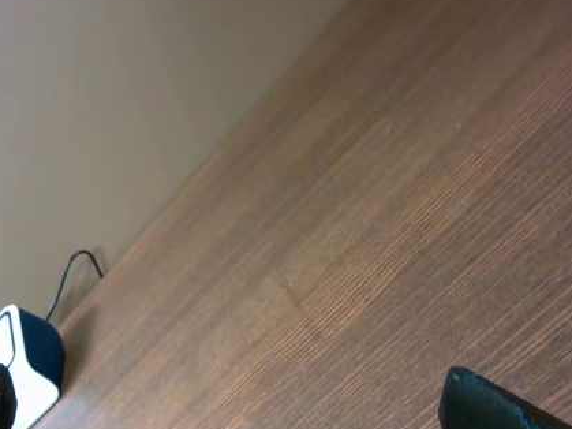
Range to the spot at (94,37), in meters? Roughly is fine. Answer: Around 0.51 m.
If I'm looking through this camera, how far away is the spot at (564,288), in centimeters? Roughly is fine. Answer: I'd estimate 22 cm.
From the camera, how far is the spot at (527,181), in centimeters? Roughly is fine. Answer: That's 27 cm.
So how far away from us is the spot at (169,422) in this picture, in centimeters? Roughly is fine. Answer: Approximately 33 cm.
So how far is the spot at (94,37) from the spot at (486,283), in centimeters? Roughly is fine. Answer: That's roughly 50 cm.
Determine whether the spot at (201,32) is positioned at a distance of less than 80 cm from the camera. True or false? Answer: true
